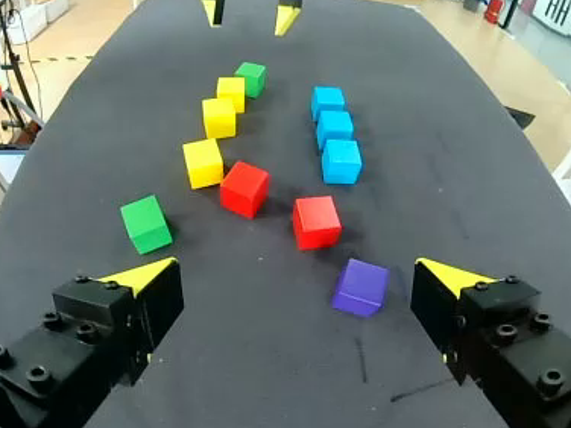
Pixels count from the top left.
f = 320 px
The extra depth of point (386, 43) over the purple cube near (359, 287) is 293 millimetres.
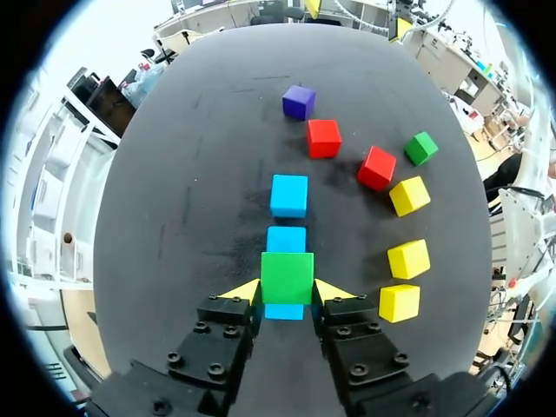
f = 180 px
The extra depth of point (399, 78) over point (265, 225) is 63 millimetres.
